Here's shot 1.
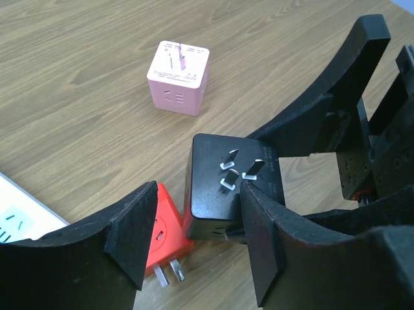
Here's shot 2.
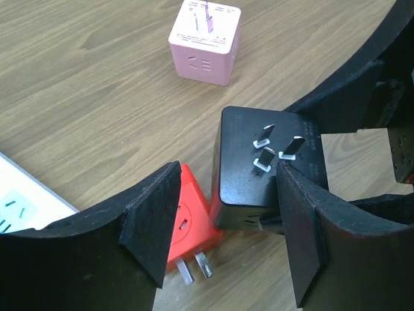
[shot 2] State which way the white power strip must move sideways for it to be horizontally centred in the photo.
right
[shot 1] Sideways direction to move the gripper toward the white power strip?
left
